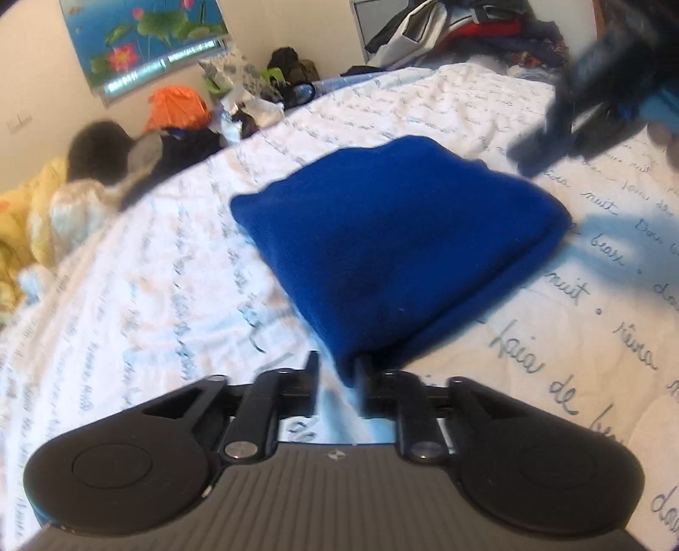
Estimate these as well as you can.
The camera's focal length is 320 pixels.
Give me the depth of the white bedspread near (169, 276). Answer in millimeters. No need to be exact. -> 311 millimetres
